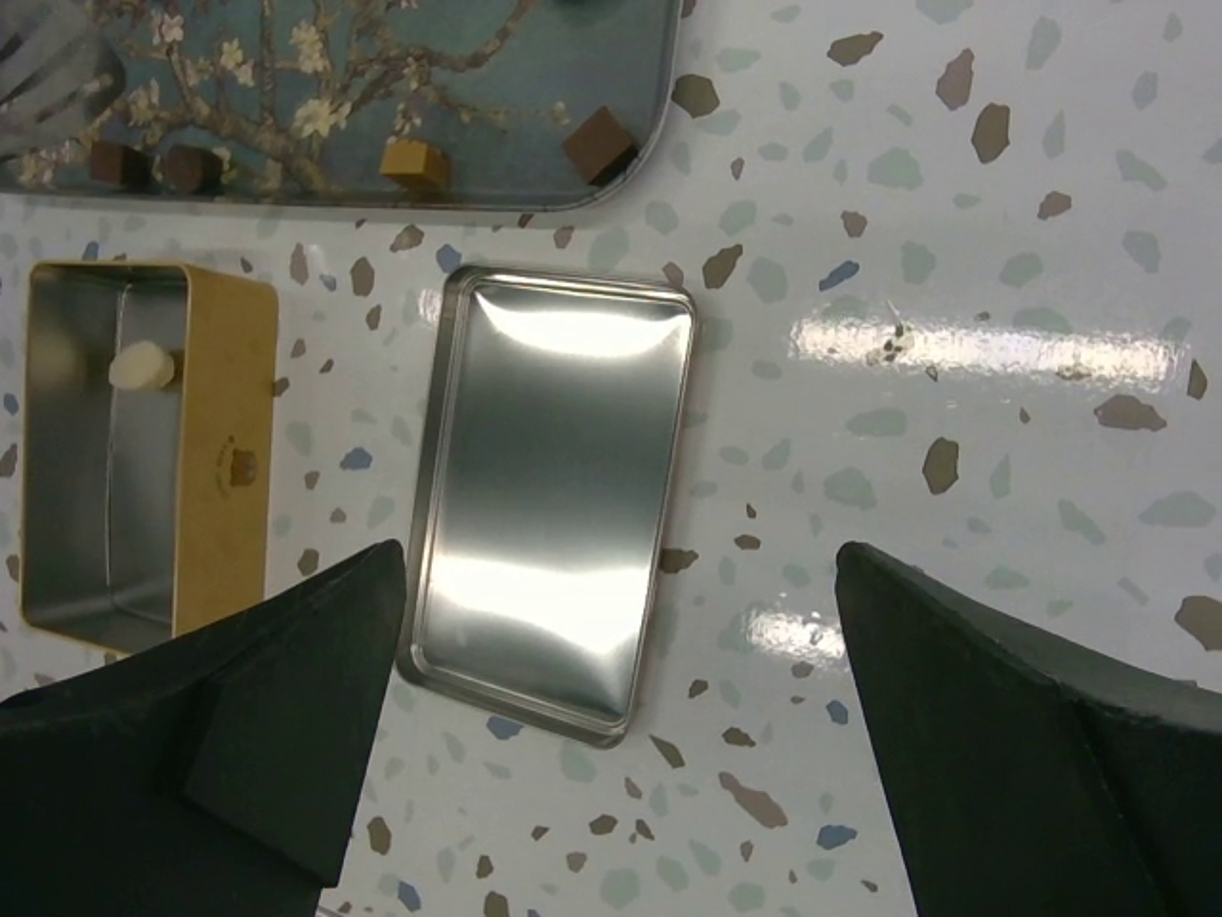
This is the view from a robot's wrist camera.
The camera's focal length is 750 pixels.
Determine whether the dark brown cube at (600, 148) is narrower than 1 cm.
No

Tell me how far into the scene the dark brown cube at (600, 148) sits, measured from the camera. A rough figure will do.
The z-distance from the camera to the dark brown cube at (600, 148) is 29 cm.

